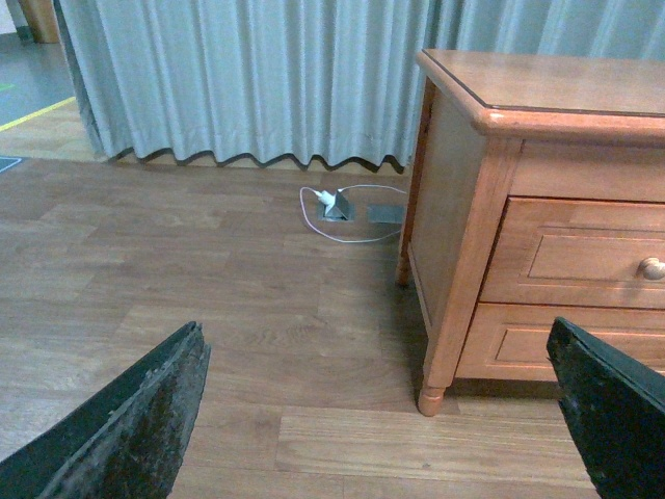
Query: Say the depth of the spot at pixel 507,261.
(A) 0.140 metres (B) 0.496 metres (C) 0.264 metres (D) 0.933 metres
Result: B
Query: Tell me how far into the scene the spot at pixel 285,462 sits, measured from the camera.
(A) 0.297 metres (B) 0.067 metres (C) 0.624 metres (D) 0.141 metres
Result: C
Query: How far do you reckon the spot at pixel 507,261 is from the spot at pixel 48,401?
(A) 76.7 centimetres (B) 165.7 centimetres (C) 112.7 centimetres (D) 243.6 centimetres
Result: A
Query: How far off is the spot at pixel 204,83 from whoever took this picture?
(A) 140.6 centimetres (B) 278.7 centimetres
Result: A
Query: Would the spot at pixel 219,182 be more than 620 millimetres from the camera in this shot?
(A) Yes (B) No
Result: A
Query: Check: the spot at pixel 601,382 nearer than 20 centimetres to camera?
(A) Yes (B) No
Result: A
